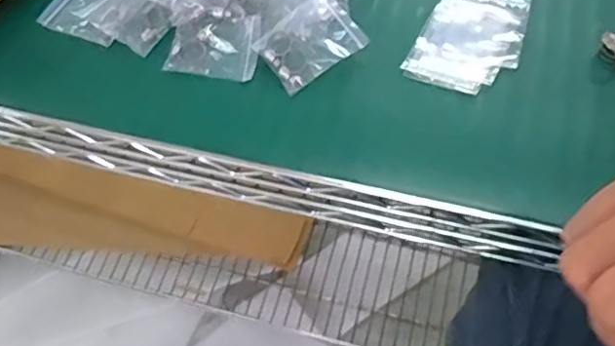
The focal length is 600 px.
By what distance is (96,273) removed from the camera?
0.940 metres

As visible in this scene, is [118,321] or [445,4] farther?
[118,321]

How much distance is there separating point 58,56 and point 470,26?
0.342m

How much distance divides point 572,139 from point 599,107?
33mm

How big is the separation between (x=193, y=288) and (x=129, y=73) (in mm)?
503

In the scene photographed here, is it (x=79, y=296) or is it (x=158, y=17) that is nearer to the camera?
(x=158, y=17)

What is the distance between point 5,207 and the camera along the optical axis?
1.019 metres

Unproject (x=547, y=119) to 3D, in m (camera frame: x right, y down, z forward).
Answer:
(0.179, -0.040, 0.450)

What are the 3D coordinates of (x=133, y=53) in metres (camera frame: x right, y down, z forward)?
(-0.145, -0.100, 0.494)

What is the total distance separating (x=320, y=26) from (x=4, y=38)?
0.922ft

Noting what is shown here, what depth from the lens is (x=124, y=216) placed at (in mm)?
996

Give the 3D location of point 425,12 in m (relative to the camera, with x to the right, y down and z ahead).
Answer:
(0.101, -0.138, 0.511)

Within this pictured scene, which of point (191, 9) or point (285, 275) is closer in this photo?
point (191, 9)

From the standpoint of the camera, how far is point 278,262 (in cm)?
93.3

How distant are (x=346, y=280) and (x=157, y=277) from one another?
0.291 meters

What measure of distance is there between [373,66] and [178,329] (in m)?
0.692

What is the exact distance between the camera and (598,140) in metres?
0.436

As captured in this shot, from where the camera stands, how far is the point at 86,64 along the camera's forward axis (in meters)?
0.489

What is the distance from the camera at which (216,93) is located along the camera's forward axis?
477 millimetres

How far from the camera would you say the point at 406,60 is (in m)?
0.478

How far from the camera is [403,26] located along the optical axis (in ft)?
1.635
